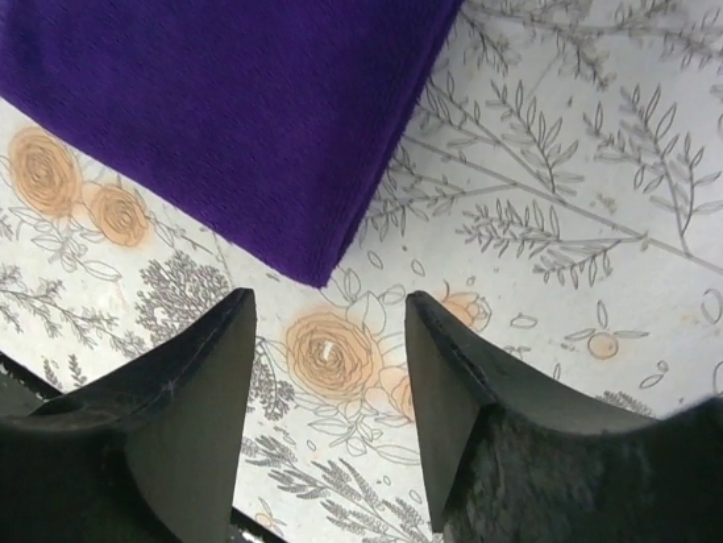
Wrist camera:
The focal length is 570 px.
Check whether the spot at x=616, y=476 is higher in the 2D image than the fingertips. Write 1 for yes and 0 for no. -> 0
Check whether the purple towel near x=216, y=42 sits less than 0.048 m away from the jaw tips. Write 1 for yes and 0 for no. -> 0
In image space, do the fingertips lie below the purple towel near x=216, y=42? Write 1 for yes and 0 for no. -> 1
